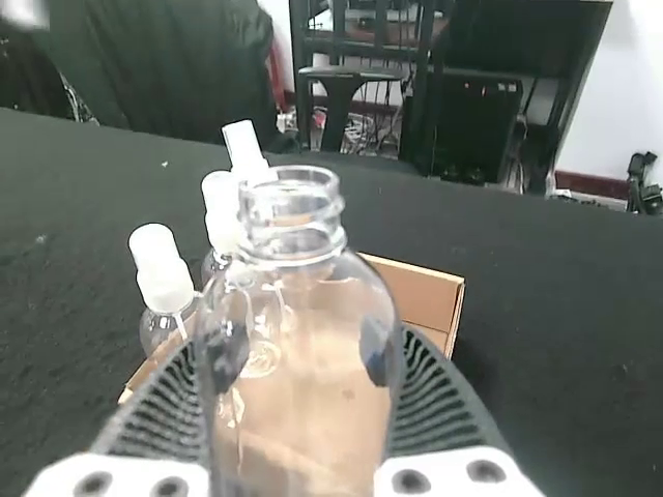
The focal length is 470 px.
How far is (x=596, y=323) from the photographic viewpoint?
317mm

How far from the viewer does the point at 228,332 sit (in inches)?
3.84

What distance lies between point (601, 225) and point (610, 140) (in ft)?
4.866

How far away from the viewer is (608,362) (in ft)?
0.969

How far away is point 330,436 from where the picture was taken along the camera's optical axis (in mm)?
100

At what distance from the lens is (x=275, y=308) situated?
0.316ft

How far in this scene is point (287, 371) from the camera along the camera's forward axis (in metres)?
0.096

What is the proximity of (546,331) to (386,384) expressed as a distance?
0.248 metres

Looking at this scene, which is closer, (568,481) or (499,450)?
(499,450)

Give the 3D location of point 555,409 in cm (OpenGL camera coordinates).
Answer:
(12.6, -9.4, -27.4)

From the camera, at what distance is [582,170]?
1.730m

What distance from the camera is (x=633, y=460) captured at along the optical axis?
0.828 ft

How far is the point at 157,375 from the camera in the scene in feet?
0.325

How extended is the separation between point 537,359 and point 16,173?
1.632 ft

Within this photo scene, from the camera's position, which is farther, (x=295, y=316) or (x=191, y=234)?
(x=191, y=234)

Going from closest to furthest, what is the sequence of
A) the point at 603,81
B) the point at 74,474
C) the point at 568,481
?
the point at 74,474 < the point at 568,481 < the point at 603,81

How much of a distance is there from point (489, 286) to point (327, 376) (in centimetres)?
27.1

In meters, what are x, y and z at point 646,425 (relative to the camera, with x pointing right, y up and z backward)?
(0.175, -0.100, -0.266)

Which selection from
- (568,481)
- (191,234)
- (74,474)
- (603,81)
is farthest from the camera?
(603,81)

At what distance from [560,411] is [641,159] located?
1658mm

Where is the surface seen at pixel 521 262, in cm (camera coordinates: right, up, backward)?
(14.1, -1.0, -36.2)

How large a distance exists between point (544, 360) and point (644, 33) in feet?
5.120

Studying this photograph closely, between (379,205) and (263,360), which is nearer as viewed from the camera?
(263,360)
